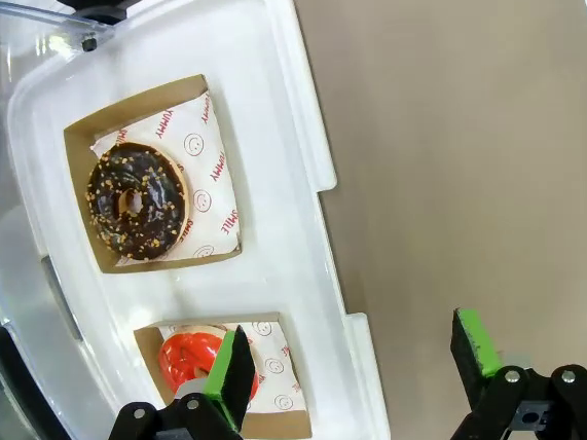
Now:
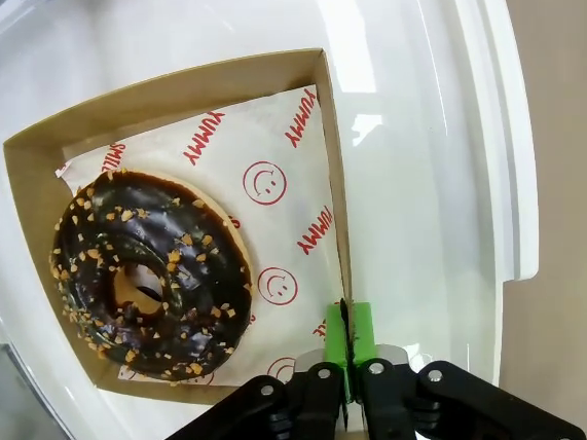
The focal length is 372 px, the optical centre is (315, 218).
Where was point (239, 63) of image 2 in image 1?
[175, 85]
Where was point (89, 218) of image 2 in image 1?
[107, 164]
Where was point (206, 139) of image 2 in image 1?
[165, 124]
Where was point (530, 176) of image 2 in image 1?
[318, 128]
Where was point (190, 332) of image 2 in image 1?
[152, 218]
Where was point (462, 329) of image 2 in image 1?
[307, 230]
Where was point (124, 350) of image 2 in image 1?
[120, 235]
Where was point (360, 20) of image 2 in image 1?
[236, 58]
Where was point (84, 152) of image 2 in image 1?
[106, 135]
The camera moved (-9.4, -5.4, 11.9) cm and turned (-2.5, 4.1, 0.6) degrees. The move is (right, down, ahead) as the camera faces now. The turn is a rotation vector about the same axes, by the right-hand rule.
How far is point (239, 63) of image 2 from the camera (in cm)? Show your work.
Same point in image 1: (175, 85)
Lens distortion: too large to triangulate
Depth by eye: about 11.2 cm
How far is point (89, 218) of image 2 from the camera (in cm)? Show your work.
Same point in image 1: (107, 164)
Lens distortion: too large to triangulate
Depth by eye: about 12.9 cm
